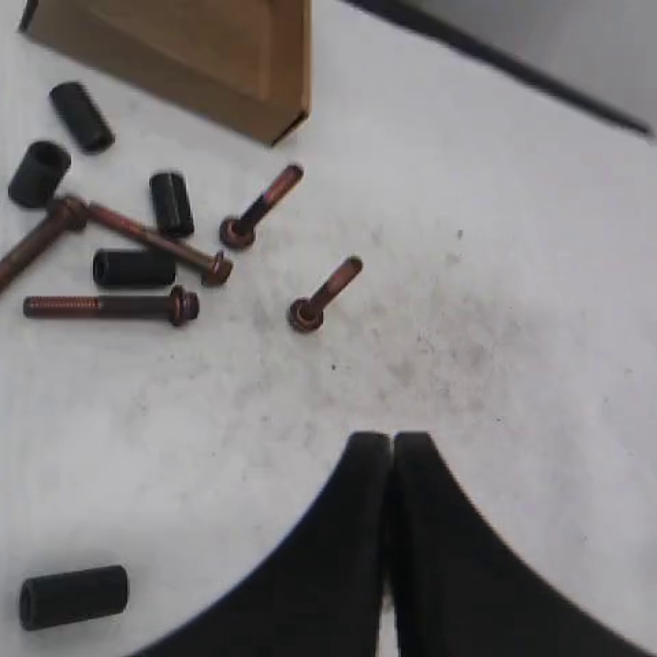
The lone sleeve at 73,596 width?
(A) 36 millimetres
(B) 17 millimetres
B
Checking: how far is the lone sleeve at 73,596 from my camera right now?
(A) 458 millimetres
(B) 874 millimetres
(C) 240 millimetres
C
